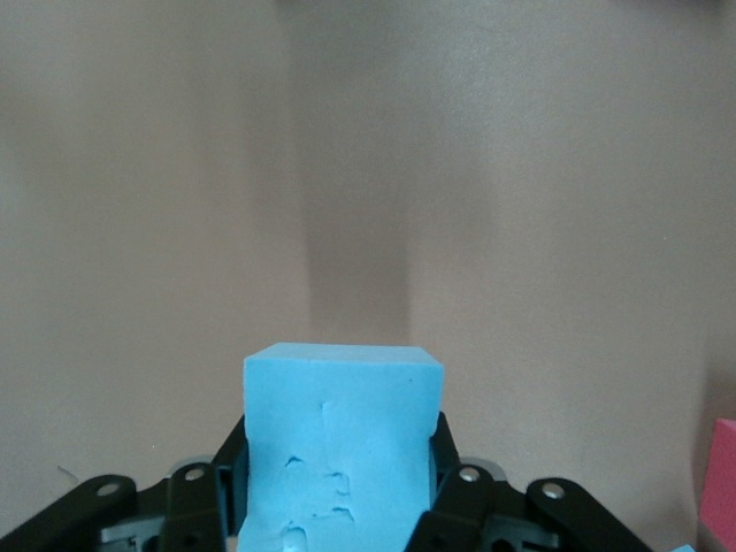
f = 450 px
[INFO] the light blue block at [342, 449] camera depth (centimetres): 13.6
[INFO] measured depth of the spot at pixel [48, 485] (centimetres): 33.9
[INFO] the spot at pixel [592, 478] z distance from camera (centimetres): 26.0
[INFO] distance from the spot at pixel [592, 478] to the spot at pixel [559, 191] (centimetres): 17.0
[INFO] the spot at pixel [137, 38] vs the spot at pixel [559, 191] nearer: spot at pixel [559, 191]
[INFO] Euclidean distance the light blue block at [342, 449] to the spot at pixel [383, 71] (centimetres): 22.5
[INFO] 3D dist the spot at pixel [510, 300] to the spot at pixel [368, 160] (centimetres): 12.1
